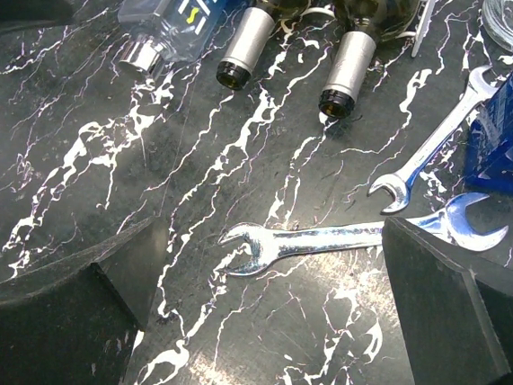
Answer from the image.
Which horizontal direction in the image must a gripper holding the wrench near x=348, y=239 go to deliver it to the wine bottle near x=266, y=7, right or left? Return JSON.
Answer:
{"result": "left"}
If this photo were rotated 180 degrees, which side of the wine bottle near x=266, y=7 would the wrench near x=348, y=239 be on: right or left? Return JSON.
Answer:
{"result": "left"}
